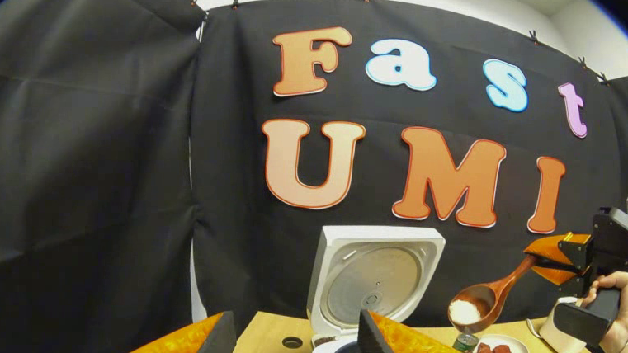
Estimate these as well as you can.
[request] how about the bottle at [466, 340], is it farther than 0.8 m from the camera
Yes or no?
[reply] No.
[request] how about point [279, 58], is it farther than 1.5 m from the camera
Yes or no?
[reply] No.
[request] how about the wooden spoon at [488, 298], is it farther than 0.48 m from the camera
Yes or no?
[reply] No.
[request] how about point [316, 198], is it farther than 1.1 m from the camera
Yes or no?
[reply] No.
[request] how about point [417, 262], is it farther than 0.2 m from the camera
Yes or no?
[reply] Yes.
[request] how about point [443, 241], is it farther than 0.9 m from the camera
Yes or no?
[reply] No.
